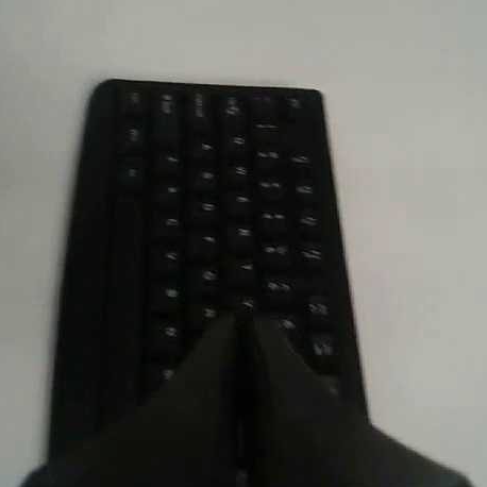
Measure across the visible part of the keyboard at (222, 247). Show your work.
Real size ≈ 14.5 cm
Edge pixels: (64, 271), (340, 231)
Size in the image = √((340 - 64)² + (271 - 231)²) = 279 px
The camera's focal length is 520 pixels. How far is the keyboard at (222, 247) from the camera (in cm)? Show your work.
Depth = focal length · real size / size in the image = 520 · 14.5 / 279 = 27.0 cm
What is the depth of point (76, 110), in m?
0.312
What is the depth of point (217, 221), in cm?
27.6
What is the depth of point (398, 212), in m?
0.314
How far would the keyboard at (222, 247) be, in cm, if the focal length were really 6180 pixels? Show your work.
Depth = focal length · real size / size in the image = 6180 · 14.5 / 279 = 321.2 cm
